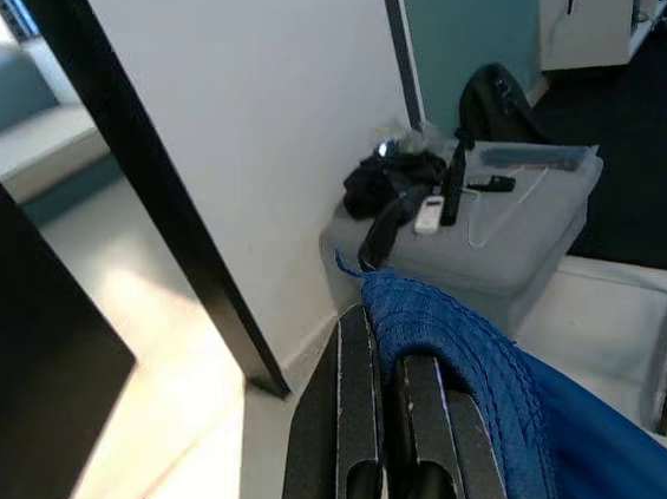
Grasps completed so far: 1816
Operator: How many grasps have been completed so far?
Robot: 1816 grasps
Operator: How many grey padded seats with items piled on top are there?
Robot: Just one.
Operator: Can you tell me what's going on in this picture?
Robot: A dark gripper holds something made of blue fabric in an indoor space, with a grey padded seat holding assorted small items against a white wall.
Operator: Which has the larger depth value, the point seen at (479, 366) or the surface at (89, 10)?
Robot: The farther one is the surface at (89, 10).
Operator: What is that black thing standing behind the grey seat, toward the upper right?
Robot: It looks like a black backpack.
Operator: Estimate depth: the surface at (211, 414). Give it in mm.
Robot: The camera is 1184 millimetres from the surface at (211, 414).
Operator: Estimate the camera's range to the surface at (322, 419). Give it in mm.
Robot: It's about 71 millimetres away.
